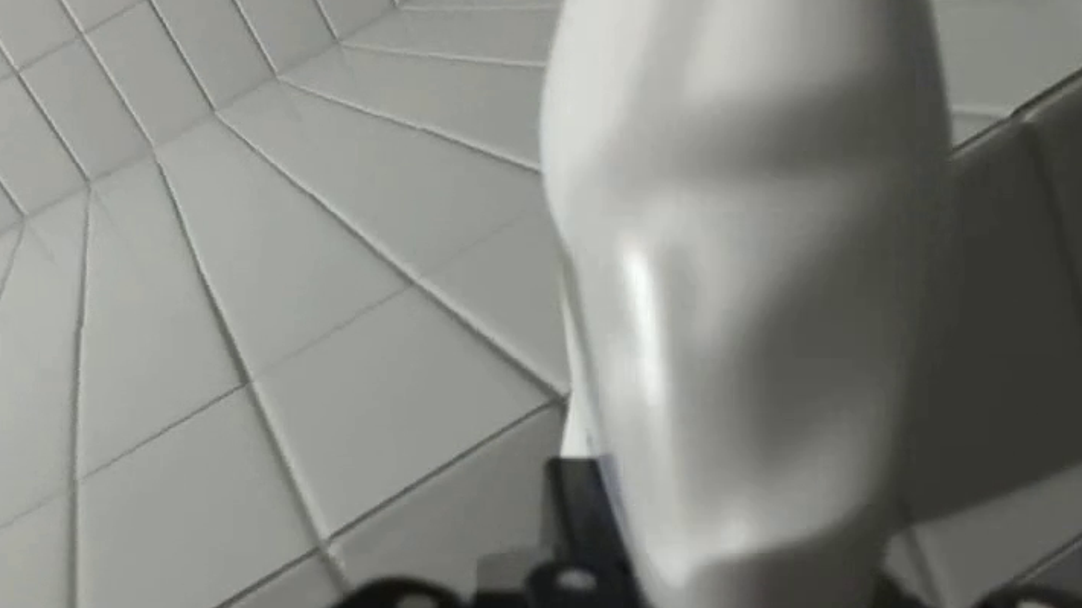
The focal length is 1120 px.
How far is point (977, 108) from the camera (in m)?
0.31
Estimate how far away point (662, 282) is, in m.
0.12
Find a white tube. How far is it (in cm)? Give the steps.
Pixel: (739, 104)
Edges: (576, 329), (918, 329)
Size in pixels = 918 - 576 = 342 px
Actual size ~ 3.7 cm
Depth = focal length * actual size / size in pixels = 1120 * 3.7 / 342 = 12.1 cm
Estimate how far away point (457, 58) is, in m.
0.73
